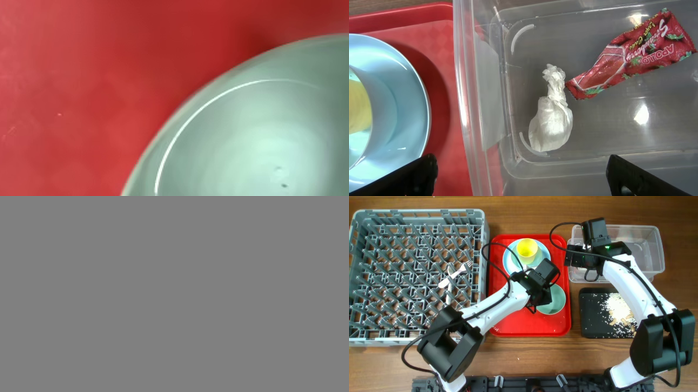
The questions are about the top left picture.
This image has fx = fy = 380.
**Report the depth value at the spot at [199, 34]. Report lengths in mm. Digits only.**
130

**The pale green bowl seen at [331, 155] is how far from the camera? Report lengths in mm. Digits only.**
133

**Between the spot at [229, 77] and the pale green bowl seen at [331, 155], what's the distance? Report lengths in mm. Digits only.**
48

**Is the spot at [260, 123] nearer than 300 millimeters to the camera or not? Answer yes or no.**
yes

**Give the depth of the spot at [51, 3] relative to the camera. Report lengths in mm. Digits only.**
123

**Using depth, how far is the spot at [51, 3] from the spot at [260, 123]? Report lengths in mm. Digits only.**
77

